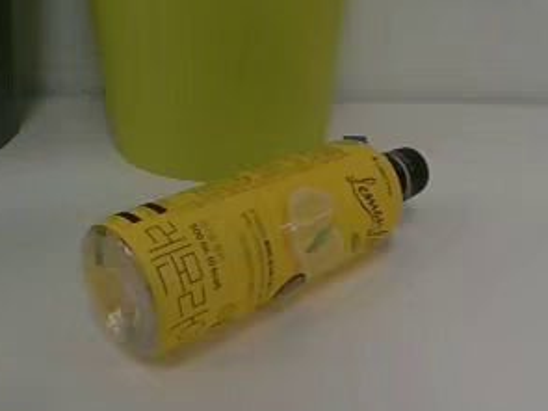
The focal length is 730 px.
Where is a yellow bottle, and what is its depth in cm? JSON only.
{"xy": [164, 274], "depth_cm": 29.4}
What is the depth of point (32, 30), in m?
0.60
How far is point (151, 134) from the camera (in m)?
0.48
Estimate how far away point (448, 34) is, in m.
0.63
